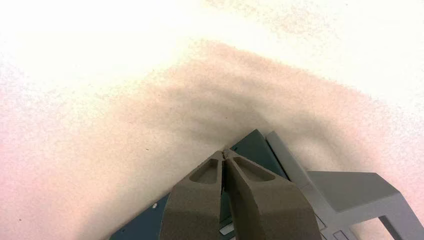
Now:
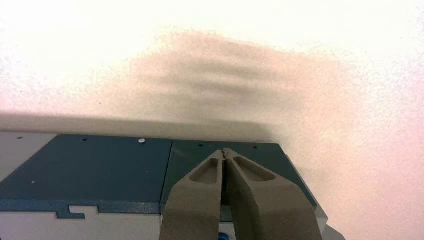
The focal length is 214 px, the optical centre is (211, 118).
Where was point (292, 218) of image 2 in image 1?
on the gripper
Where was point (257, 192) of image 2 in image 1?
on the gripper
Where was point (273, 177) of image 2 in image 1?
on the gripper
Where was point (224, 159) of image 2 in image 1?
on the gripper
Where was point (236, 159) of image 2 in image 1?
on the gripper
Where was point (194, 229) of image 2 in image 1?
on the gripper
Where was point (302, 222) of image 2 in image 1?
on the gripper
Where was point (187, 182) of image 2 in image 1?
on the gripper
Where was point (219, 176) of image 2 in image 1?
on the gripper
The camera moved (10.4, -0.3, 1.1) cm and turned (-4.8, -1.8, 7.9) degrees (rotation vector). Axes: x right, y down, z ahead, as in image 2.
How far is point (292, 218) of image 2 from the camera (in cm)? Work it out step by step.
Match in image 1: it moves with the camera, so can't triangulate
Depth by eye ≈ 7.0 cm
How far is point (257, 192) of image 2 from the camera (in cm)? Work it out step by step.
Match in image 1: it moves with the camera, so can't triangulate
Depth by eye ≈ 7.9 cm
